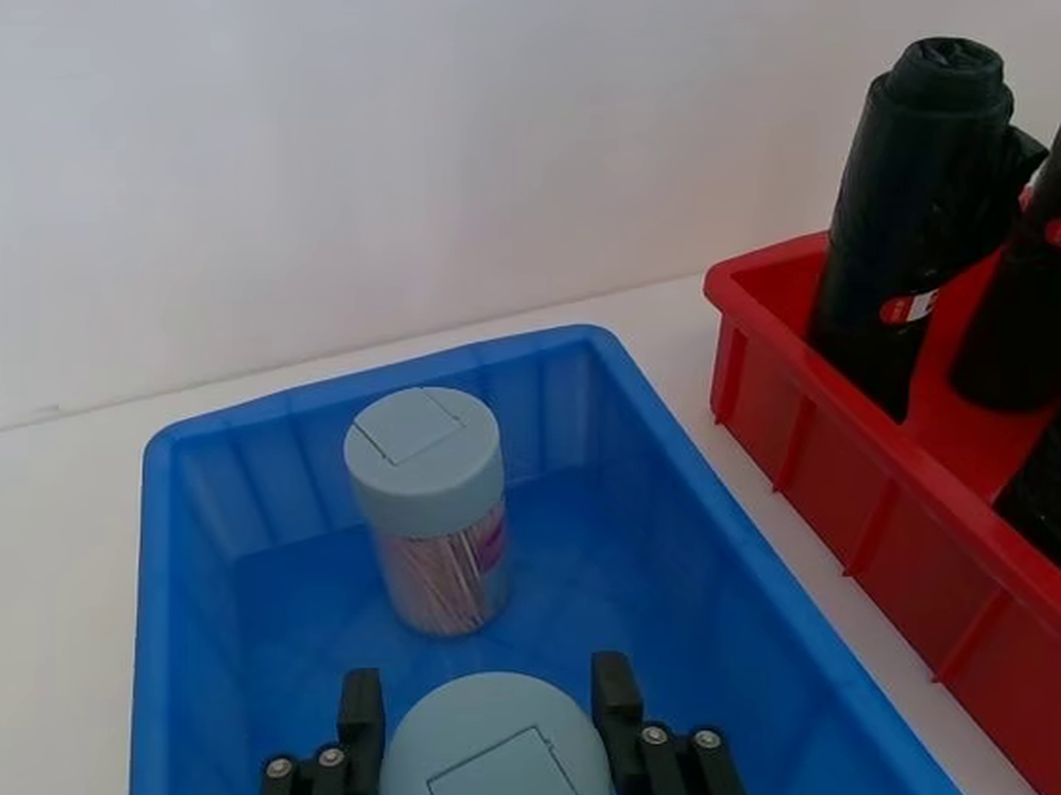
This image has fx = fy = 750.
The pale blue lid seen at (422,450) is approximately 45 mm in width.
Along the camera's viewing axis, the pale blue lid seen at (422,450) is 224 mm out.
